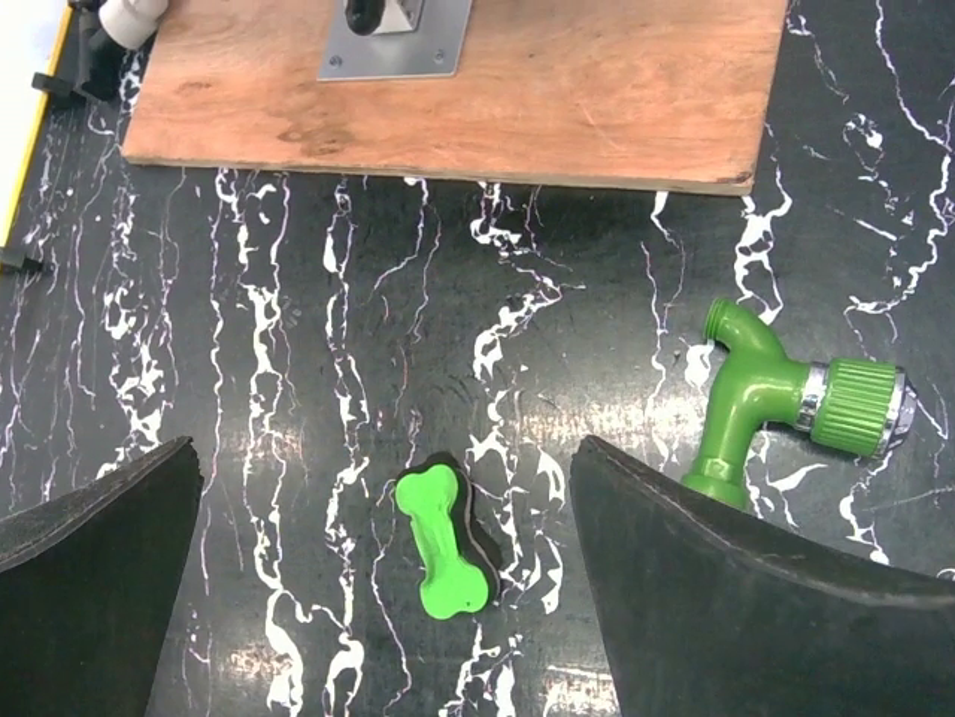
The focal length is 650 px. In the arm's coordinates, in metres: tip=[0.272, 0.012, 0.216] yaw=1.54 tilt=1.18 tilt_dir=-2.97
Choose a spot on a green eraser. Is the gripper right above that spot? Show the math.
Green eraser: at (431, 489)
Spot straight below the gripper: (546, 492)
Error right in the picture ≈ -0.053 m
Error up in the picture ≈ 0.002 m
Picture right, in the arm's axes = (cos(yaw), sin(yaw)) = (cos(1.54), sin(1.54)) = (0.031, 1.000)
Picture up, in the arm's axes = (-sin(yaw), cos(yaw)) = (-1.000, 0.031)
Move = error right · picture right + error up · picture up = -0.053 · (0.031, 1.000) + 0.002 · (-1.000, 0.031) = (-0.004, -0.053) m
Goal = tip + move = (0.272, 0.012) + (-0.004, -0.053) = (0.268, -0.041) m
Length of the move = √((-0.004)² + (-0.053)²) = 0.053 m
Lined up (within 0.02 m)? 0.053 ≥ 0.02, so no
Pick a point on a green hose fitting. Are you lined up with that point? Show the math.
Green hose fitting: at (845, 402)
Spot straight below the gripper: (546, 492)
Error right in the picture ≈ 0.128 m
Error up in the picture ≈ 0.029 m
Picture right, in the arm's axes = (cos(yaw), sin(yaw)) = (cos(1.54), sin(1.54)) = (0.031, 1.000)
Picture up, in the arm's axes = (-sin(yaw), cos(yaw)) = (-1.000, 0.031)
Move = error right · picture right + error up · picture up = 0.128 · (0.031, 1.000) + 0.029 · (-1.000, 0.031) = (-0.025, 0.129) m
Goal = tip + move = (0.272, 0.012) + (-0.025, 0.129) = (0.247, 0.141) m
Length of the move = √((-0.025)² + 0.129²) = 0.131 m
Lined up (within 0.02 m)? 0.131 ≥ 0.02, so no
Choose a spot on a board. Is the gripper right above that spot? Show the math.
Board: at (603, 93)
Spot straight below the gripper: (546, 492)
Error right in the picture ≈ 0.050 m
Error up in the picture ≈ 0.208 m
Picture right, in the arm's axes = (cos(yaw), sin(yaw)) = (cos(1.54), sin(1.54)) = (0.031, 1.000)
Picture up, in the arm's axes = (-sin(yaw), cos(yaw)) = (-1.000, 0.031)
Move = error right · picture right + error up · picture up = 0.050 · (0.031, 1.000) + 0.208 · (-1.000, 0.031) = (-0.206, 0.056) m
Goal = tip + move = (0.272, 0.012) + (-0.206, 0.056) = (0.066, 0.068) m
Length of the move = √((-0.206)² + 0.056²) = 0.213 m
Lined up (within 0.02 m)? 0.213 ≥ 0.02, so no
